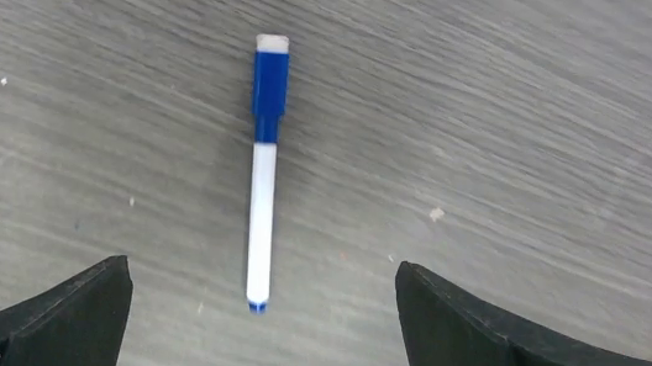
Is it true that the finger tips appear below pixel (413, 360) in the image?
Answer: no
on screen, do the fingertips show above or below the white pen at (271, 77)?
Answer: below
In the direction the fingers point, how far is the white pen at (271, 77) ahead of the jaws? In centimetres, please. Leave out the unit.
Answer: 7.1
